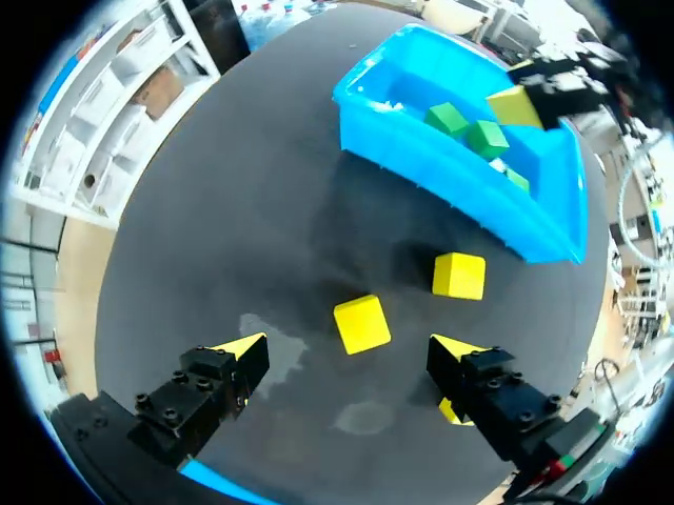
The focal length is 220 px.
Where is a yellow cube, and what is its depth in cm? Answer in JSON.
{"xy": [361, 321], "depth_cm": 13.7}
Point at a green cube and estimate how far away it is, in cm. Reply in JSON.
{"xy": [486, 137], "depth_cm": 15.0}
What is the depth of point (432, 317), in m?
0.168
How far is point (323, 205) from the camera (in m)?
0.176
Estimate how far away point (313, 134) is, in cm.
18.4
